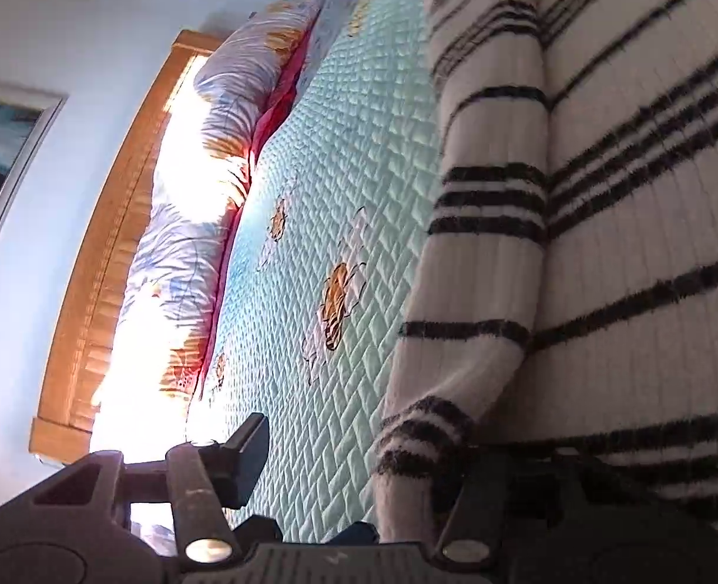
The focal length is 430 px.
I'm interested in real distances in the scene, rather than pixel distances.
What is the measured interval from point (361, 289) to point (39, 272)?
1.478 metres

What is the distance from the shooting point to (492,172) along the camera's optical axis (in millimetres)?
145

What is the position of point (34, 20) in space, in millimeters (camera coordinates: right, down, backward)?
(-1583, -1403, -1411)

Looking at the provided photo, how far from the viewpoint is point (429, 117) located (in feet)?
0.930

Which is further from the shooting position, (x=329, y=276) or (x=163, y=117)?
(x=163, y=117)

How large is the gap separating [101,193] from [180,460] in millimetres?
1526

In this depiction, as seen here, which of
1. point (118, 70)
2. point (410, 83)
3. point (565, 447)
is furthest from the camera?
point (118, 70)

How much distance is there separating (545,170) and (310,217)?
419 millimetres

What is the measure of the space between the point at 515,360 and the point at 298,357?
1.092 ft

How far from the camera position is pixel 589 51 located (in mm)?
136

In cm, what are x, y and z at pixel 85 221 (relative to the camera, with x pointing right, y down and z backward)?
(-100.7, -27.7, -138.4)

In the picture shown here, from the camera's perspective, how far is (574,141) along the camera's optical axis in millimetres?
139

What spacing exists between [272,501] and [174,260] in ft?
2.362

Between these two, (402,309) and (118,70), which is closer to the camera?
(402,309)

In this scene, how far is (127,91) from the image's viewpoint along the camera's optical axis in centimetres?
157.1

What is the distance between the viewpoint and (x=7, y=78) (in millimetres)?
1309

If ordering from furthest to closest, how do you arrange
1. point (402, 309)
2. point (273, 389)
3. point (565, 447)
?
point (273, 389), point (402, 309), point (565, 447)

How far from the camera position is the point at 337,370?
31.7cm

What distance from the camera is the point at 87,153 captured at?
144.2 cm

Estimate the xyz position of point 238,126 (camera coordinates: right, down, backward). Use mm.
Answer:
(-318, -449, -1095)

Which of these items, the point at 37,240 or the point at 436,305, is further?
the point at 37,240

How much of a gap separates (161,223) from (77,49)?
1364mm

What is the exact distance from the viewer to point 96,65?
1.528 meters
